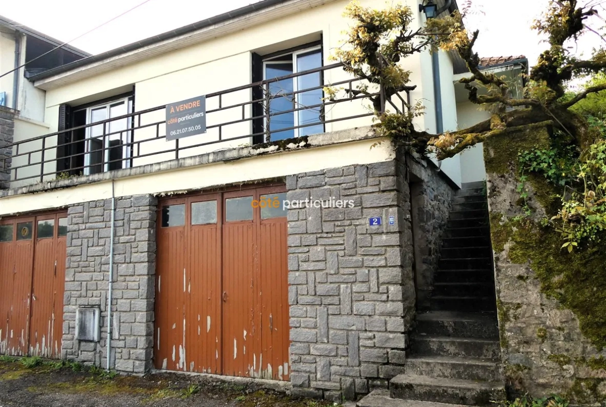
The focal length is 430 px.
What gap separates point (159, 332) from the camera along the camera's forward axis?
21.5 ft

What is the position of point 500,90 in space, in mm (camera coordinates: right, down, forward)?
(2222, -1264, 4816)

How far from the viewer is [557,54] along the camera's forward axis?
4289 millimetres

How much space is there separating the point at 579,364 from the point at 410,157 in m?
2.97

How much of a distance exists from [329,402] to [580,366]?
2578mm

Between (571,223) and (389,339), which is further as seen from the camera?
(389,339)

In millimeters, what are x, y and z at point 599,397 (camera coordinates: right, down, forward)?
(2575, 1690, 3727)

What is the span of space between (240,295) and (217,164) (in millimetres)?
1902

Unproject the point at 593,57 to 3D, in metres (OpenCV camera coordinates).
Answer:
(2.94, -1.48, 4.34)

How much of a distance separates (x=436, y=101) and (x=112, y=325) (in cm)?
635

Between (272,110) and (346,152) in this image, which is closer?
(346,152)

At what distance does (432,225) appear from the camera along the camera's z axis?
6.63 meters

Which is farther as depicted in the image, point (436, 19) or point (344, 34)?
point (344, 34)

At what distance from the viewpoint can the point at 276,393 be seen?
5383 millimetres

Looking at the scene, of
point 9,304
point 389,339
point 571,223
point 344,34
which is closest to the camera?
point 571,223

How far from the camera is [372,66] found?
197 inches

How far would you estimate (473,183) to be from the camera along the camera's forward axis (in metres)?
9.89

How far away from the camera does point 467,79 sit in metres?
5.07

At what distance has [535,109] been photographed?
4.30m

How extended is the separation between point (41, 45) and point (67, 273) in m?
6.12

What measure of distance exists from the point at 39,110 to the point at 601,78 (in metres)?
10.6

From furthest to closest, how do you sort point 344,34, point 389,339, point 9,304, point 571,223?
1. point 9,304
2. point 344,34
3. point 389,339
4. point 571,223

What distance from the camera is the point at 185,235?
6.59 metres
